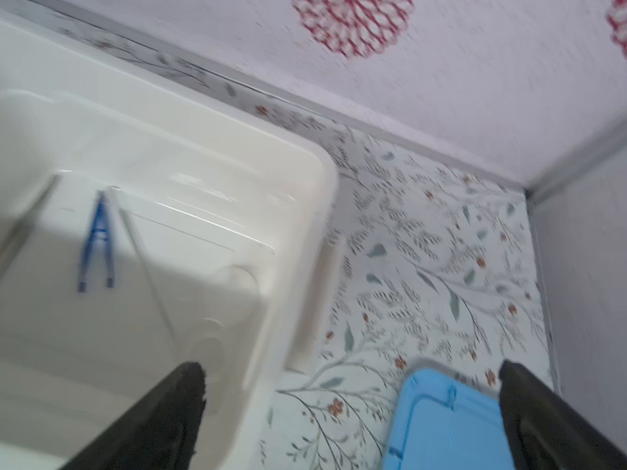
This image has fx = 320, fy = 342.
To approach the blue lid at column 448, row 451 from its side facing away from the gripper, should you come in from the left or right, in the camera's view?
Right.
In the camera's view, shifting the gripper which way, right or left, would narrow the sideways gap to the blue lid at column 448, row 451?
Right.
